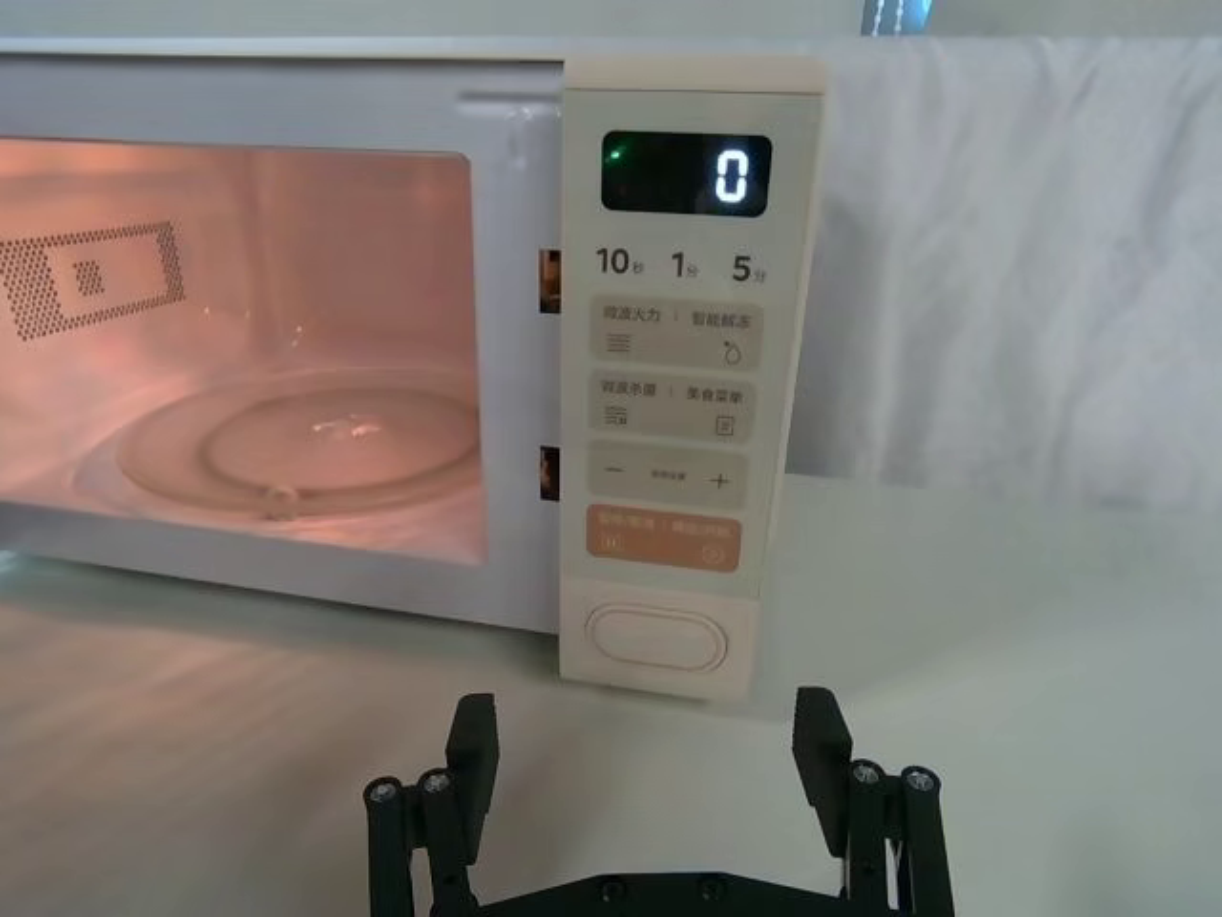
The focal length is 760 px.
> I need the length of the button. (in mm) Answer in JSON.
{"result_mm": 56}
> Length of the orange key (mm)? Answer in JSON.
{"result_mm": 59}
